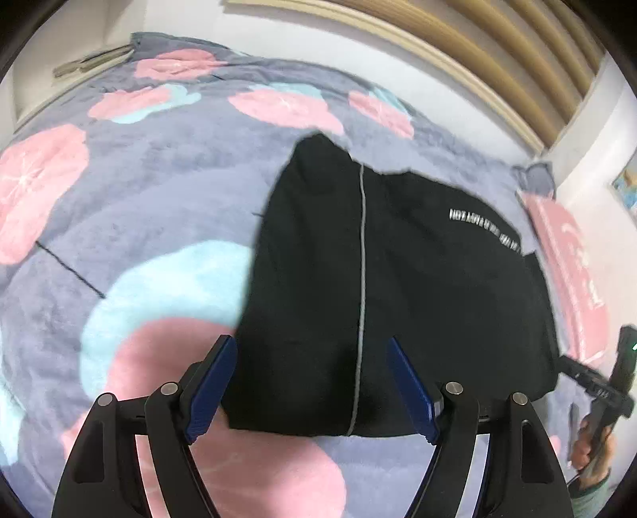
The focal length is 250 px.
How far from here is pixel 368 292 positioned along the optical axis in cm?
18.1

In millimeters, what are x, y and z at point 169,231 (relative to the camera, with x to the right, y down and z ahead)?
(-138, -39, 207)

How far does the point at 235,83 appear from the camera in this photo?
42.3cm

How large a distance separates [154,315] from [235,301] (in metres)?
0.07

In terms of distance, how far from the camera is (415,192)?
247mm

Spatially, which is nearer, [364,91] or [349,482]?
[349,482]

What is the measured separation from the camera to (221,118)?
32.6 cm

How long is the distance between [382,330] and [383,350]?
0.01 m

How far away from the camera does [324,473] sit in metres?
0.14

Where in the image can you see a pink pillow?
(569, 263)

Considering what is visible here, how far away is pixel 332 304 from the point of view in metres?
0.17

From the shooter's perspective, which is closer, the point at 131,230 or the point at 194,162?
the point at 131,230

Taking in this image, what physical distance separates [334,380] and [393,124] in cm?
67.1

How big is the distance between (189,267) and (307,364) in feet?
0.43

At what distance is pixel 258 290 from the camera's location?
175mm

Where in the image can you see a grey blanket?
(159, 191)

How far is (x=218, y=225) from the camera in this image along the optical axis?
230 mm

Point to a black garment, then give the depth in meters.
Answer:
[398,287], 0.191 meters

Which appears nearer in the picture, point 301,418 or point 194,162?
point 301,418

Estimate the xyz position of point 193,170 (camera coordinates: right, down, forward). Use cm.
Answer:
(-14.4, -12.2, 25.5)
